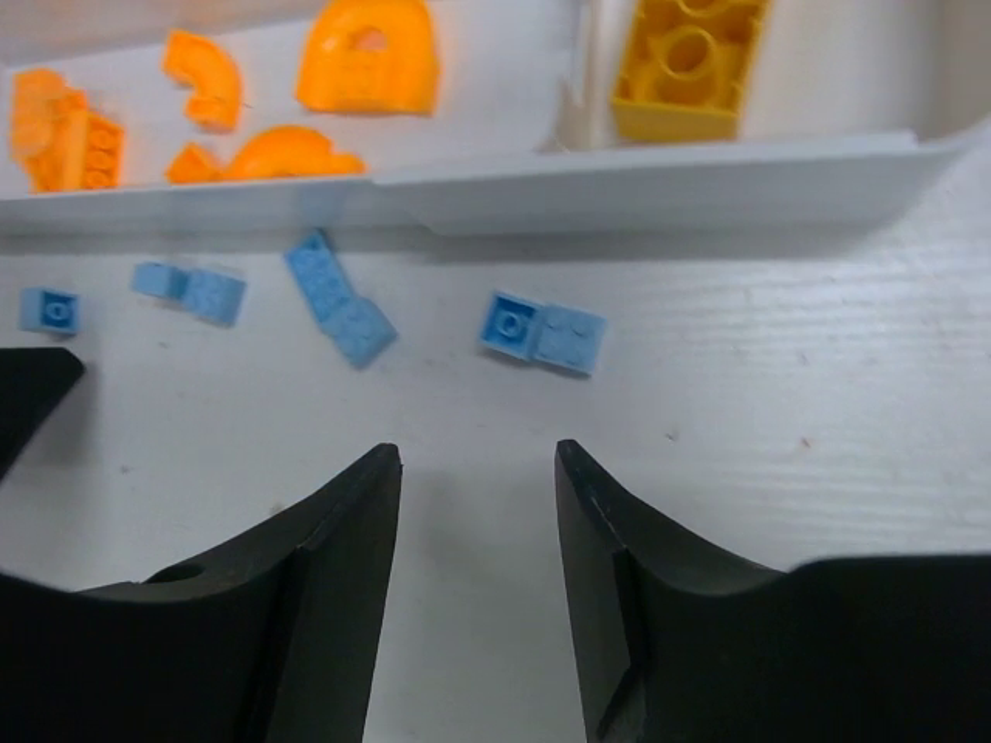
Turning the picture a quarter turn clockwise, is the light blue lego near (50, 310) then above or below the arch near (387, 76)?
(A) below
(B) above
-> B
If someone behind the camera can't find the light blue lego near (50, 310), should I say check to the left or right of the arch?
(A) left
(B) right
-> A
